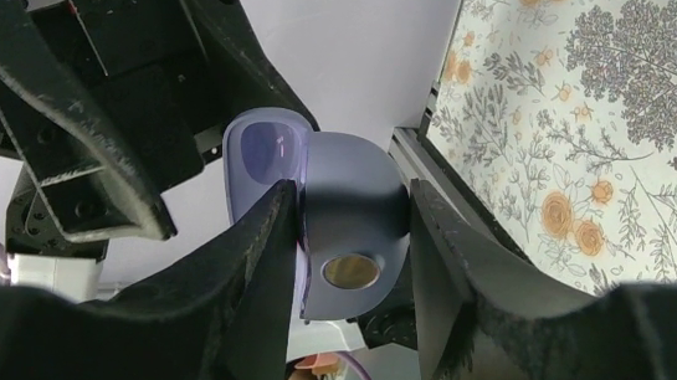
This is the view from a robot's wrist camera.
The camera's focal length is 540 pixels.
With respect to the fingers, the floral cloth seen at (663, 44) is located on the right.
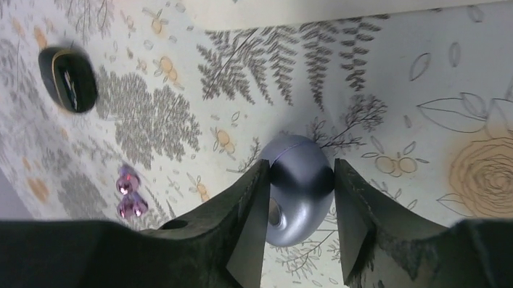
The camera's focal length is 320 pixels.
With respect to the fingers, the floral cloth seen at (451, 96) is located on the right.
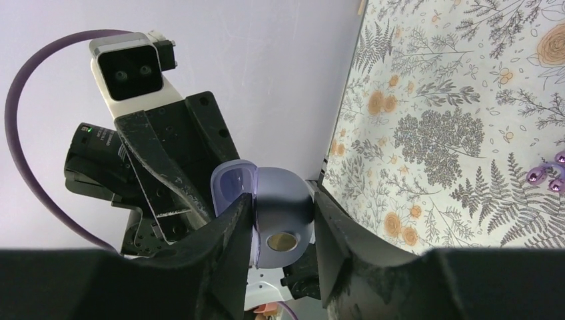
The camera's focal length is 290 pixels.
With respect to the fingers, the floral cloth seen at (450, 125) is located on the right.
